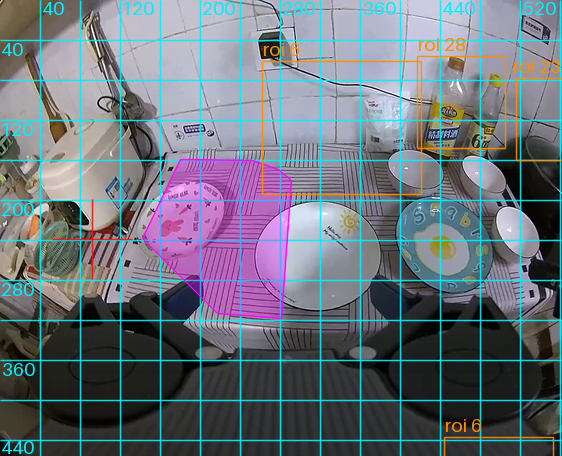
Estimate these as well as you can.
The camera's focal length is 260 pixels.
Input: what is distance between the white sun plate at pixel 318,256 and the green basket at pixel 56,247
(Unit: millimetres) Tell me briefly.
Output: 636 millimetres
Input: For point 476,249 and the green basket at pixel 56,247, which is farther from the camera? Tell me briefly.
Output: I think the green basket at pixel 56,247.
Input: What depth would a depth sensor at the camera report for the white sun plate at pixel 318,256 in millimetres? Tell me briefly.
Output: It's about 461 millimetres away.
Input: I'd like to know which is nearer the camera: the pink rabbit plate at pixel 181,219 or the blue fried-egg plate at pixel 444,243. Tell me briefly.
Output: It's the blue fried-egg plate.
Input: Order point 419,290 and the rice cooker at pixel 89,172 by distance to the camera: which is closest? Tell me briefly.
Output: Point 419,290 is closer to the camera.
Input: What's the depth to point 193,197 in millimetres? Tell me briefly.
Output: 588 millimetres, roughly.
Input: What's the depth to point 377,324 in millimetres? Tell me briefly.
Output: Around 368 millimetres.
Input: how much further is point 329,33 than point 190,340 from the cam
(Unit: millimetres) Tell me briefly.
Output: Approximately 382 millimetres.
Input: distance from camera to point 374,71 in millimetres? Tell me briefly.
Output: Its depth is about 502 millimetres.
